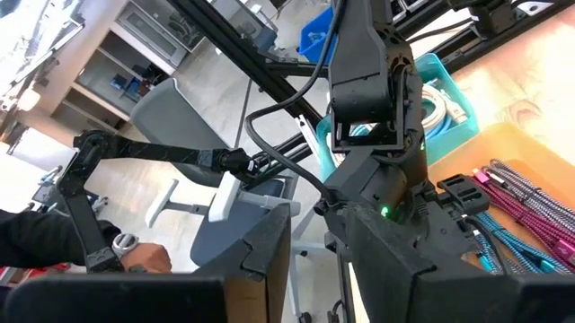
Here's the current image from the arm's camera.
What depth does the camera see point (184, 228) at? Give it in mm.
2764 mm.
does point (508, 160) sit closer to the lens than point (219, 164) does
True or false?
True.
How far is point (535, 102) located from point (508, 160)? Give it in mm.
95 mm.
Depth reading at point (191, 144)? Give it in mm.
1078 mm.
